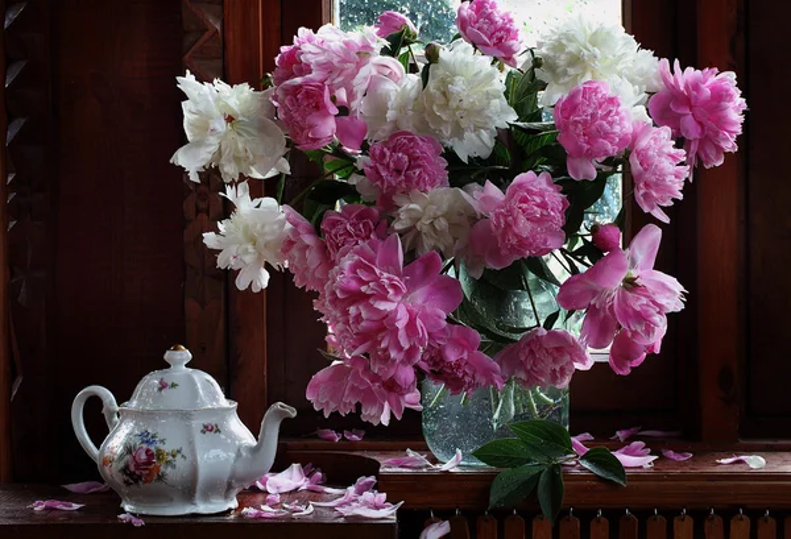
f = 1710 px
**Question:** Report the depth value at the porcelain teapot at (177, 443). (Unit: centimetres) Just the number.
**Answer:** 189.5

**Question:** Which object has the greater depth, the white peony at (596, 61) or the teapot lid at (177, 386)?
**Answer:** teapot lid

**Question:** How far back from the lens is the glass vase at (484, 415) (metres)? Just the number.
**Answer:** 1.859

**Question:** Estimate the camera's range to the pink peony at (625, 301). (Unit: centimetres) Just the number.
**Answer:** 161.3

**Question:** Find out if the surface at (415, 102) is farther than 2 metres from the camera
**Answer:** No.

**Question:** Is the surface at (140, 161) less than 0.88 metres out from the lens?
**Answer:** No.

